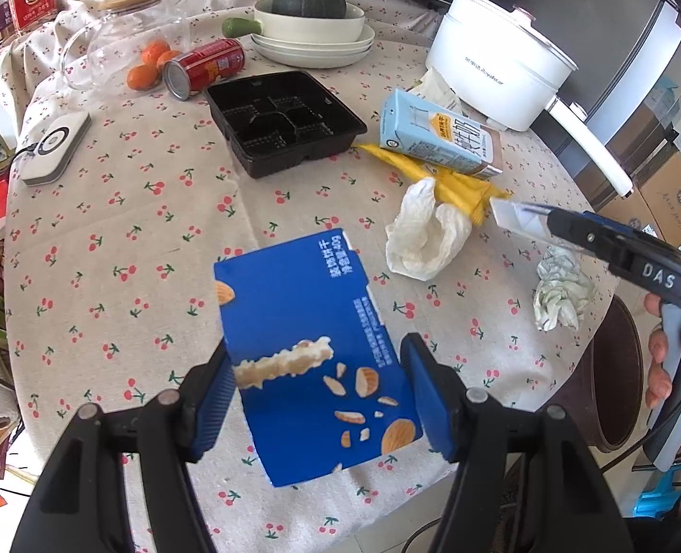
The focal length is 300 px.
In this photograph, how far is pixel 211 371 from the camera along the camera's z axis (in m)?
0.09

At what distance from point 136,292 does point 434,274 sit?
20.8cm

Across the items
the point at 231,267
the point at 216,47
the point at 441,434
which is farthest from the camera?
the point at 216,47

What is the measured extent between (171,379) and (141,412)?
98mm

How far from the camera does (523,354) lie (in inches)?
8.14

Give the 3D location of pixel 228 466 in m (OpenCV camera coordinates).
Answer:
(-0.062, 0.110, 0.135)

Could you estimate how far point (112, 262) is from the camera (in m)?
0.16

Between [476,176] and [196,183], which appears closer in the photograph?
[196,183]

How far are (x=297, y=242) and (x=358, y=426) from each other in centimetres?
7.2

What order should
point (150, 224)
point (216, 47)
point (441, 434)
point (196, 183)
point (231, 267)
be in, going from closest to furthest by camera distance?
point (441, 434) → point (231, 267) → point (150, 224) → point (196, 183) → point (216, 47)

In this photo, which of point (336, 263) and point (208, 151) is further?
point (208, 151)

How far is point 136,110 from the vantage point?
22.2cm

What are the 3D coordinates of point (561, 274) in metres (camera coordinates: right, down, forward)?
(0.193, 0.000, 0.204)

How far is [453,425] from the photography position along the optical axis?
6.8cm

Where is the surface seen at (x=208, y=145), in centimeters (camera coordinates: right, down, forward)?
(-11.5, -11.5, 22.2)

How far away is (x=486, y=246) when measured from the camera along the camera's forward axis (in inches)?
9.50

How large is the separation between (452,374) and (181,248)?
180 millimetres

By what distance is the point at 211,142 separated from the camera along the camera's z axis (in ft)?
0.74

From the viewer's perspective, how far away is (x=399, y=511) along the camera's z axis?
0.14m

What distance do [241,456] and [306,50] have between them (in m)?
0.40

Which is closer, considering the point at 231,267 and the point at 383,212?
the point at 231,267

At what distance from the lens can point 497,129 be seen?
0.38 meters

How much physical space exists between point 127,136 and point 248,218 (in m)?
0.17
